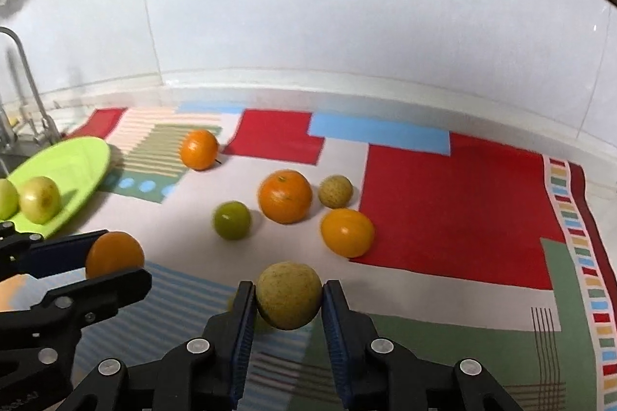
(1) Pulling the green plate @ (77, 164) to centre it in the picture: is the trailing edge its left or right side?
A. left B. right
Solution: A
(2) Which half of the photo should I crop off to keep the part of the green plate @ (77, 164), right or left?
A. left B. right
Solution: B
